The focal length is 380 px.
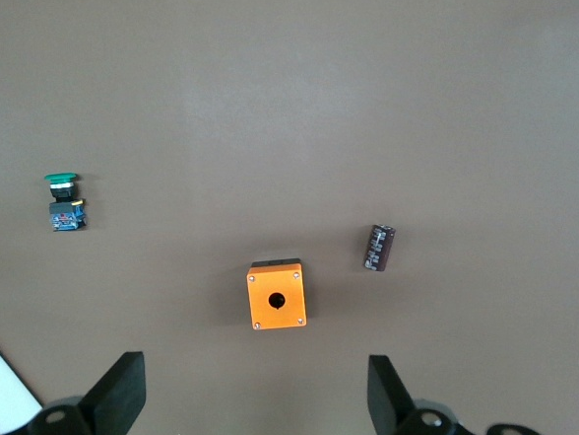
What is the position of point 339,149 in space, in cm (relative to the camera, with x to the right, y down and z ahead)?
(6.9, -9.4, 53.3)

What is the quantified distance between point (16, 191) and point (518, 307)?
0.760 meters

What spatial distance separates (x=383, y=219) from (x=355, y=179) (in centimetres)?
7.1

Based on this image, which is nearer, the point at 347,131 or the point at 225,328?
the point at 347,131

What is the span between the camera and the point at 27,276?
22.23 inches

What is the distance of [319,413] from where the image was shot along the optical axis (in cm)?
59.7

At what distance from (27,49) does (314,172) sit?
1.398ft

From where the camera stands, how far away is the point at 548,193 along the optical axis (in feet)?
1.776

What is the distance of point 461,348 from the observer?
578 millimetres

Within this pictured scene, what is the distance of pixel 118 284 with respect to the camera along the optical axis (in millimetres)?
566

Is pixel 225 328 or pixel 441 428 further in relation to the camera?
pixel 225 328

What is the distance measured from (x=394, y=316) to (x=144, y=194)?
0.409 metres

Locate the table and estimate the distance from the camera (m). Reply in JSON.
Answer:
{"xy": [253, 406], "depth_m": 0.596}

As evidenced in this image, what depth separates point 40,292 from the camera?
56.8 cm

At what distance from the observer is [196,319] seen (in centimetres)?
57.4

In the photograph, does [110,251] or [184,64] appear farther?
[110,251]

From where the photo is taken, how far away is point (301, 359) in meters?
0.583

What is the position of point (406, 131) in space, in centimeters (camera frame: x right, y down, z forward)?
(16.1, -11.8, 52.9)
